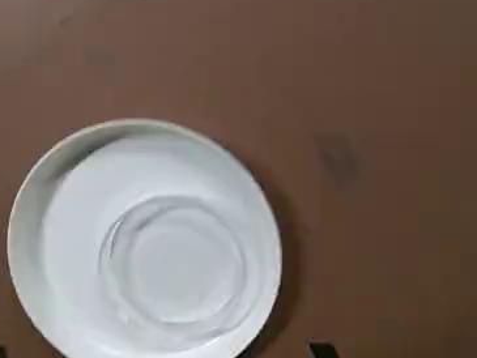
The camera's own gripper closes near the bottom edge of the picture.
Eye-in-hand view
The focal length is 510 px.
Operator: how far is the hand from the white plate located at (x=145, y=244) at the finger tips
Robot: 8 inches.
